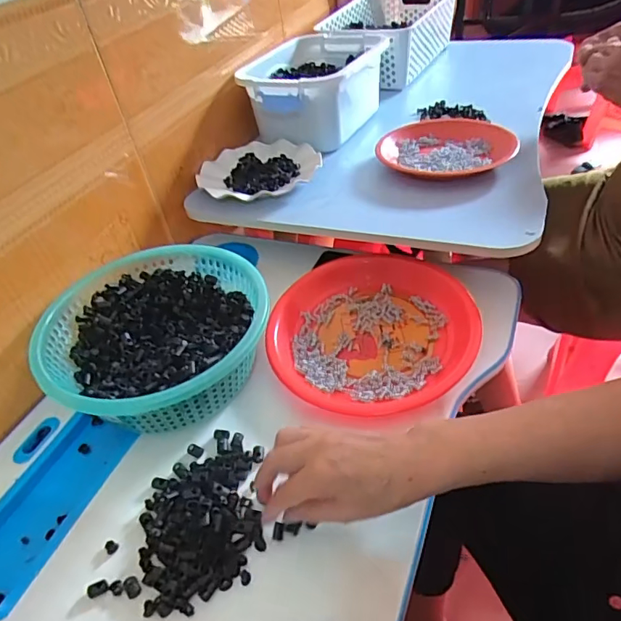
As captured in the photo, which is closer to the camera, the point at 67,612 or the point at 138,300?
the point at 67,612

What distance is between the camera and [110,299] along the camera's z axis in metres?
0.595

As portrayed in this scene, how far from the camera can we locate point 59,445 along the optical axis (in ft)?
1.782

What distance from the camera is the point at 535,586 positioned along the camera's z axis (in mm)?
474

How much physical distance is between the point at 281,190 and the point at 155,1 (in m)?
0.305

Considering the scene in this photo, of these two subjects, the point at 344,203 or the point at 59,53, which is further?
the point at 344,203

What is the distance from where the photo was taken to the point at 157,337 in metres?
0.575

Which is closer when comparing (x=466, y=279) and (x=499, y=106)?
(x=466, y=279)

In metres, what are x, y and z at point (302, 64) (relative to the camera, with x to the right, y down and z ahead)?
(-0.017, -0.497, 1.008)

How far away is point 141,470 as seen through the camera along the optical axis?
0.486m

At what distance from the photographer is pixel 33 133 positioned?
0.529 metres

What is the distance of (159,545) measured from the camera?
42.1 centimetres

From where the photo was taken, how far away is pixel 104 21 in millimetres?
606

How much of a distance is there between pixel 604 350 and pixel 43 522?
898 millimetres

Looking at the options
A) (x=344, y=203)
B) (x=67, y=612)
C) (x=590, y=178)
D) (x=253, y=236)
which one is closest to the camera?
(x=67, y=612)

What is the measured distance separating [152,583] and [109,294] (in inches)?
12.95

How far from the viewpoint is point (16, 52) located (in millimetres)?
508

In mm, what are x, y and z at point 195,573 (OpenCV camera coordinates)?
(-91, 208, 393)

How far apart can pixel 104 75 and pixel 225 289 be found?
0.309m

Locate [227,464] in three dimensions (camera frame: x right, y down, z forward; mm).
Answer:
(-78, 145, 467)

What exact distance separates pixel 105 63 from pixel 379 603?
66.0cm

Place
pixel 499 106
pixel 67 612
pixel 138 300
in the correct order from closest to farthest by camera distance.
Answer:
1. pixel 67 612
2. pixel 138 300
3. pixel 499 106

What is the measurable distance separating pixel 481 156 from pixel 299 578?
62.2cm
